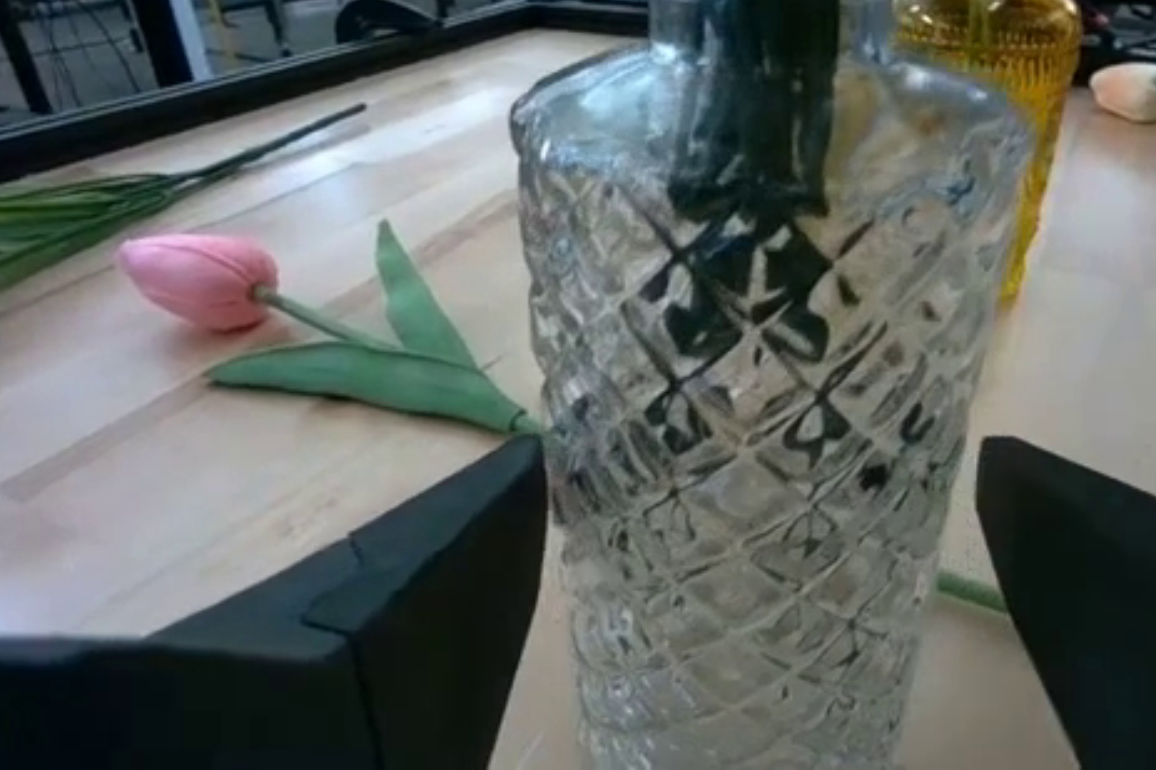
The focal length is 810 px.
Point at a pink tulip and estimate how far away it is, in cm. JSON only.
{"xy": [203, 272], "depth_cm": 25.4}
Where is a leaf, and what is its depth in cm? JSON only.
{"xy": [392, 380], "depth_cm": 23.1}
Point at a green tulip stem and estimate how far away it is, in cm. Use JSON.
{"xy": [265, 295], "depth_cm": 26.6}
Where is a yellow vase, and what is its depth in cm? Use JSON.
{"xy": [990, 21], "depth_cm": 24.2}
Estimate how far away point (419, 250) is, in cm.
32.2
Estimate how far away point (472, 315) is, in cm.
27.7
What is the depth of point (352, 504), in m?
0.198
